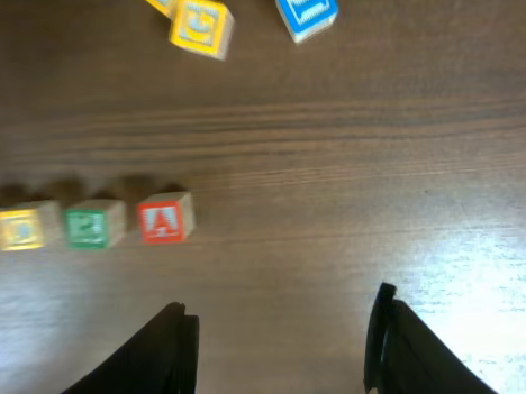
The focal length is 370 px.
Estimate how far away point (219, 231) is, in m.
0.292
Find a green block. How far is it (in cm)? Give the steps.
Position in the image: (87, 221)
Endpoints: (66, 228), (108, 228)
Apparent size = 108 - 66 = 42 px
Real size ≈ 3.1 cm
Depth = focal length * real size / apparent size = 370 * 3.1 / 42 = 27.3 cm
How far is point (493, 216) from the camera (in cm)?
27.6
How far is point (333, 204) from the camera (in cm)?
28.1
